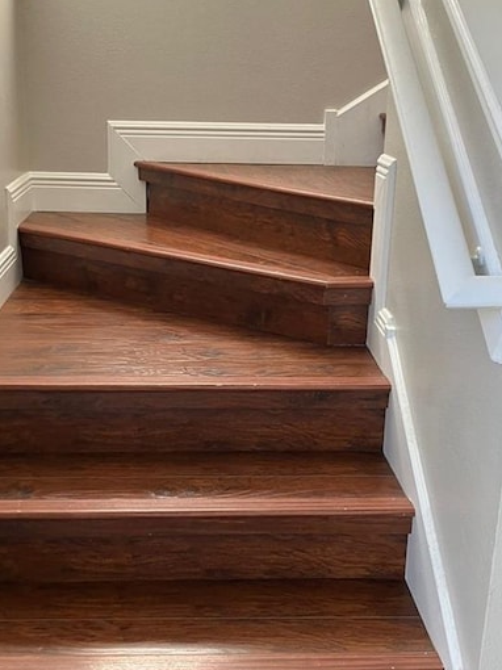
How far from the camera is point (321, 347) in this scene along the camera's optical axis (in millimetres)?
2390

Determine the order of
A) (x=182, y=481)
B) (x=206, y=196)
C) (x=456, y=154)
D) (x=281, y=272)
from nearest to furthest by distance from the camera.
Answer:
1. (x=456, y=154)
2. (x=182, y=481)
3. (x=281, y=272)
4. (x=206, y=196)

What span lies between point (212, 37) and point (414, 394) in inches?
66.7

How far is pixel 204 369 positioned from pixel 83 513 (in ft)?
1.64

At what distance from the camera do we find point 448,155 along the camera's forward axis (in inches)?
68.4

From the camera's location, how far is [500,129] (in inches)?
55.2

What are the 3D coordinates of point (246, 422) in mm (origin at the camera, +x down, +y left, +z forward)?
(202, 11, 2128)

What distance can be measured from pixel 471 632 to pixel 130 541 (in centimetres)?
70

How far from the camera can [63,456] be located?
2.11m

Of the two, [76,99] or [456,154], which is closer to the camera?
[456,154]

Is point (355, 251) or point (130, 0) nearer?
point (355, 251)

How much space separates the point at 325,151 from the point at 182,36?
62 centimetres

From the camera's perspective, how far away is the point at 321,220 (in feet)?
8.46

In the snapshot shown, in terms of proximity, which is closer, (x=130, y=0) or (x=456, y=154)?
(x=456, y=154)

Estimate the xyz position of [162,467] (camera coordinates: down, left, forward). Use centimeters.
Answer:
(30, 20, 207)

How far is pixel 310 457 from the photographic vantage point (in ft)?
7.02

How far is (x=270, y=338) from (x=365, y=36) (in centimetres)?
129

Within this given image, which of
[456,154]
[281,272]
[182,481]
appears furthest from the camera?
[281,272]

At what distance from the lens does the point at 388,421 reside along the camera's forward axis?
2.13m

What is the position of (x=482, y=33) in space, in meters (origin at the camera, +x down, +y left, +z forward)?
(-0.48, -0.37, 1.54)

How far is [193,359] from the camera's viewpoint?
7.44 feet

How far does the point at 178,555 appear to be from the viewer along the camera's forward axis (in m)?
1.91

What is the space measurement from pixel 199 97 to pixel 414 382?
63.1 inches
